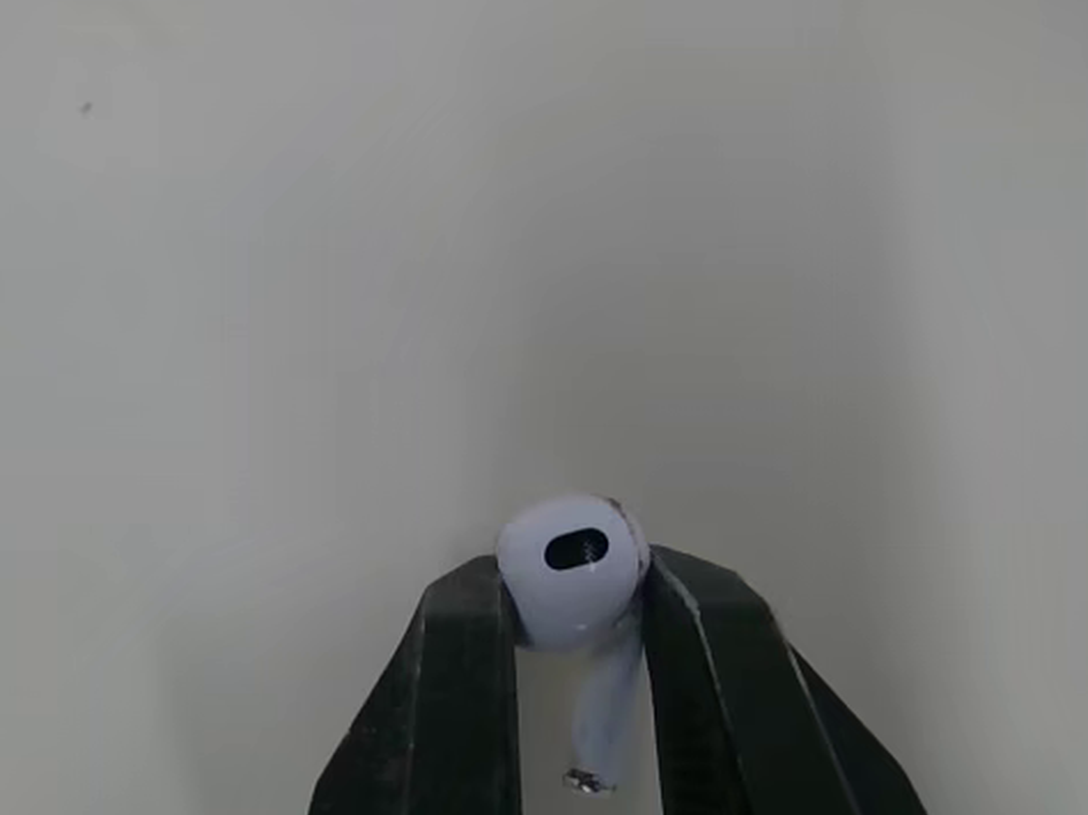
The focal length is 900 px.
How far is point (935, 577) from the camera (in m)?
0.114
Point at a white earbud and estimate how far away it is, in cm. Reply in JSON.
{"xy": [572, 554], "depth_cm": 9.2}
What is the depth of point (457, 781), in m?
0.064
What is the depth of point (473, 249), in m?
0.105
